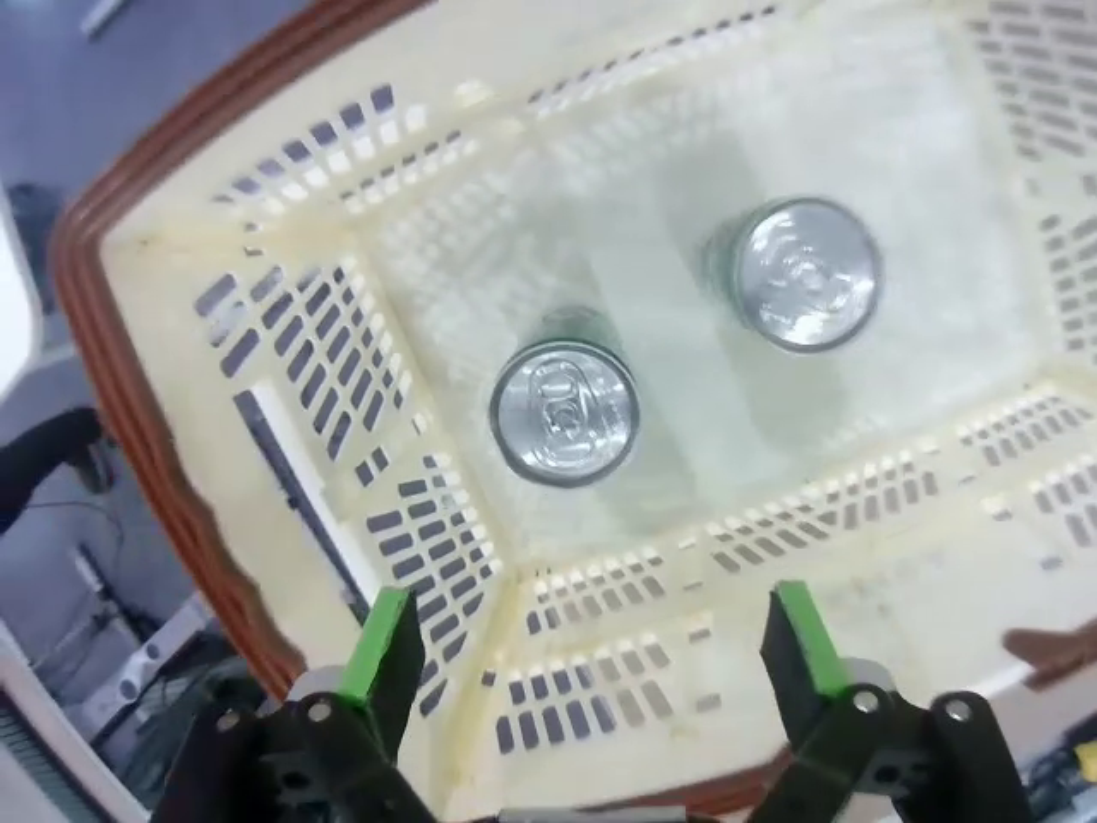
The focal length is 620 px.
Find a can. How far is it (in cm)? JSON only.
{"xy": [566, 402], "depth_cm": 20.3}
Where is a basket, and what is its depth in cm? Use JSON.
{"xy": [305, 275], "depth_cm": 26.4}
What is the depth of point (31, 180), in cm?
125.7
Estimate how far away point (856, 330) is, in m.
0.184
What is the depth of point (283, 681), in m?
0.169
